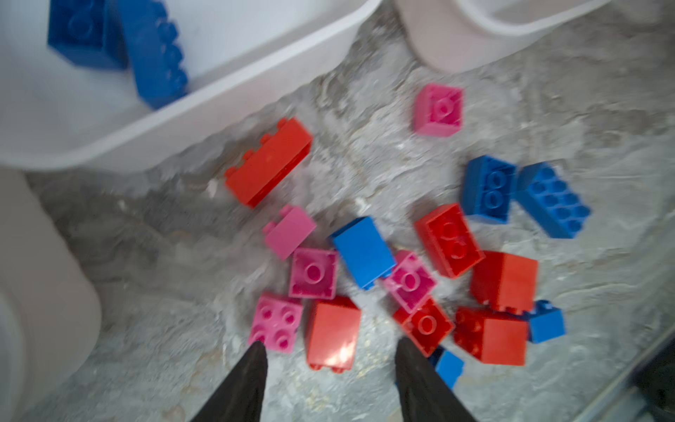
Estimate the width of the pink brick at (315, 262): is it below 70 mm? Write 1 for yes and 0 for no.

1

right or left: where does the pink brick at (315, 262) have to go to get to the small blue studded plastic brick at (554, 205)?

right

